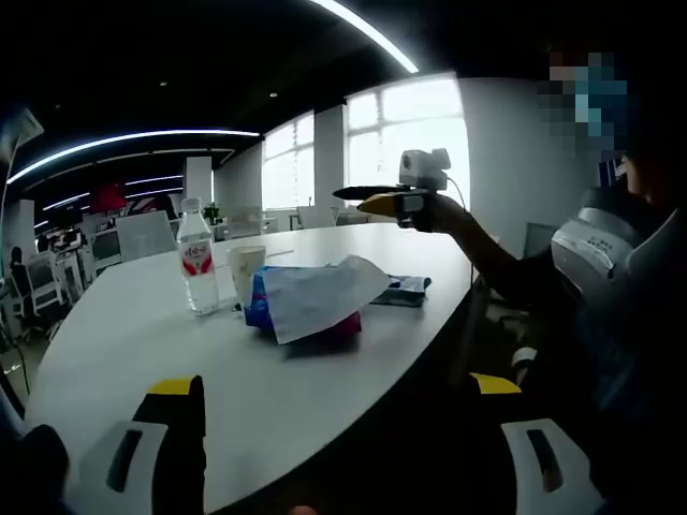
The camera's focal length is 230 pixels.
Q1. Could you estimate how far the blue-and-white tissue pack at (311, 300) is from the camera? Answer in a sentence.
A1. The scene depth at the blue-and-white tissue pack at (311, 300) is 9.7 in.

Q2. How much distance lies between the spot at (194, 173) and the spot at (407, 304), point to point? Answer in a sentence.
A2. The spot at (407, 304) lies at a distance from the spot at (194, 173) of about 245.4 in.

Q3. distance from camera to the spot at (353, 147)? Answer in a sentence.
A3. The camera is separated from the spot at (353, 147) by 122.7 in.

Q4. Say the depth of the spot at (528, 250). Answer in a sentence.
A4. From the lens, the spot at (528, 250) is about 54.7 in away.

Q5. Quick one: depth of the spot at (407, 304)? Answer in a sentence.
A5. From the viewpoint of this photo, the spot at (407, 304) is 13.5 in away.

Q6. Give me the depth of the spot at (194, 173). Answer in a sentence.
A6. The scene depth at the spot at (194, 173) is 179.4 in.

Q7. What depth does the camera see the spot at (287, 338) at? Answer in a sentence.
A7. By my estimate, the spot at (287, 338) is 8.8 in from the camera.

